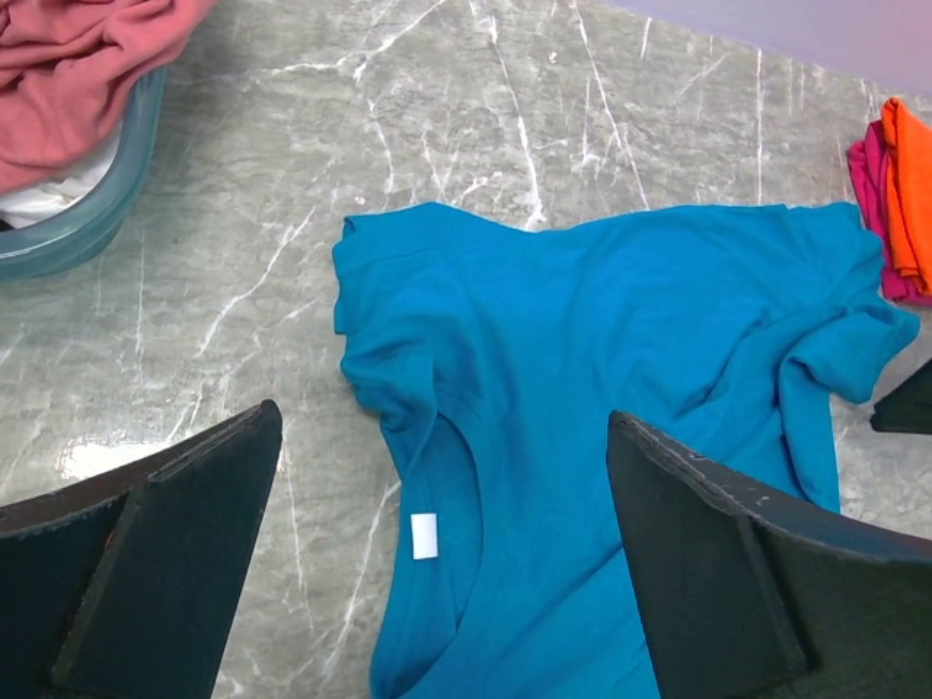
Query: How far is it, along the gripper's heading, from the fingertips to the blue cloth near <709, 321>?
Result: Depth-wise, along the approach, the blue cloth near <709, 321> lies in front of the fingers by 0.251 m.
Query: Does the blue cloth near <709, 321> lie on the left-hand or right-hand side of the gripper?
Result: Relative to the end effector, the blue cloth near <709, 321> falls on the right.
